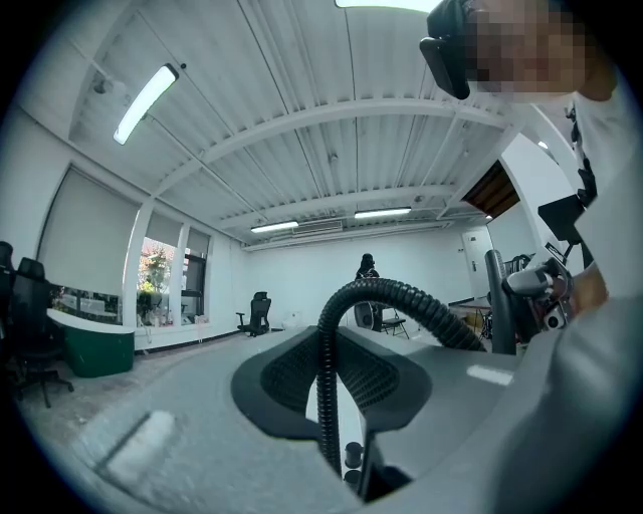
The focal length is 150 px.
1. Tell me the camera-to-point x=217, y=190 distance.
224 centimetres
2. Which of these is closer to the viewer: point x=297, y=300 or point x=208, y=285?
Point x=208, y=285
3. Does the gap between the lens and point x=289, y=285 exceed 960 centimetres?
No
